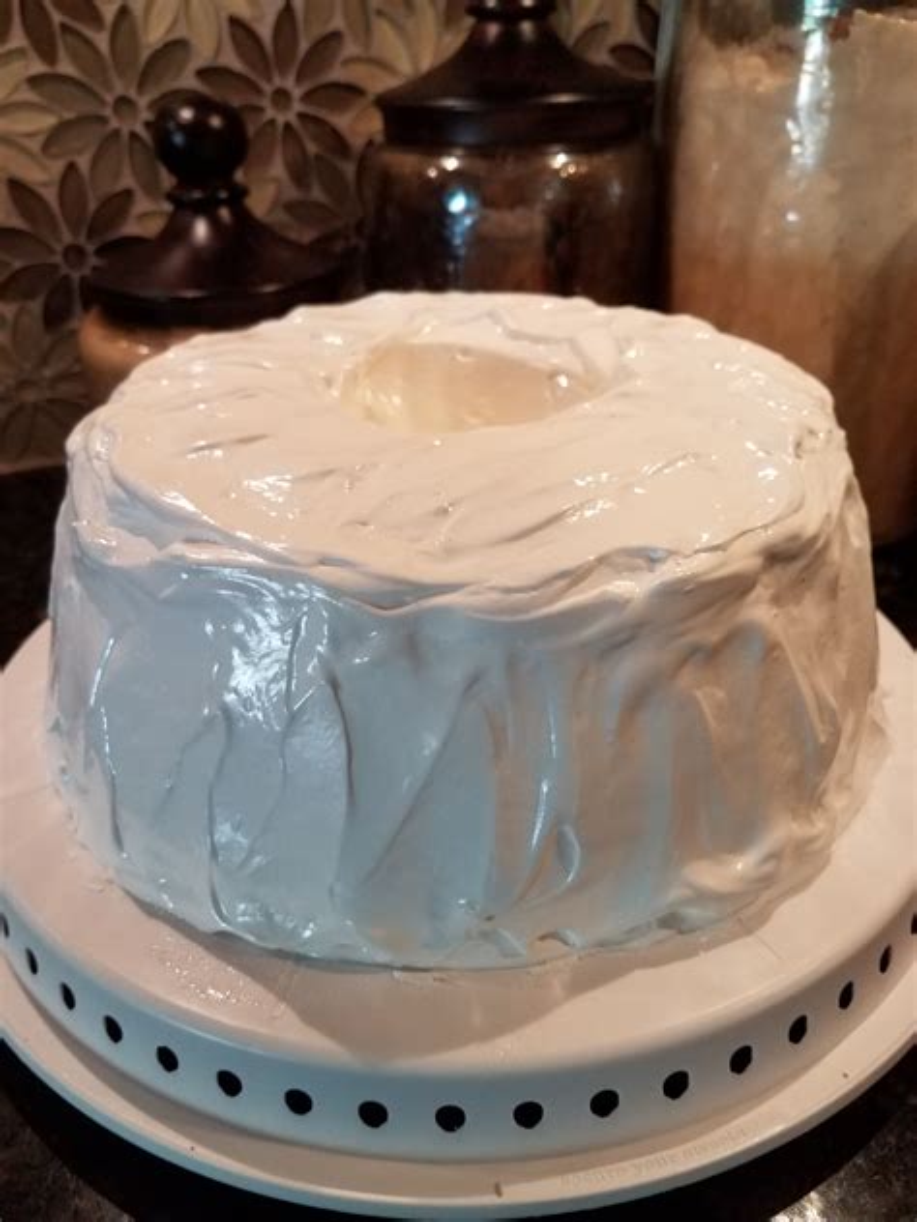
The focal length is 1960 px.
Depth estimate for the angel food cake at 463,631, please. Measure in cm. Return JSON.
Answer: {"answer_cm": 51.7}
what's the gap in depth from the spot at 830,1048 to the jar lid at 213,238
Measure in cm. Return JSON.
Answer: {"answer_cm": 26.8}
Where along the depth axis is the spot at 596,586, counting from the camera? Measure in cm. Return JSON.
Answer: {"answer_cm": 52.5}
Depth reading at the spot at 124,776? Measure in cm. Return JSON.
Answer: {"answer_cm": 55.4}
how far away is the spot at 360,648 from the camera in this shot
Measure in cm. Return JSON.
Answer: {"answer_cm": 52.2}
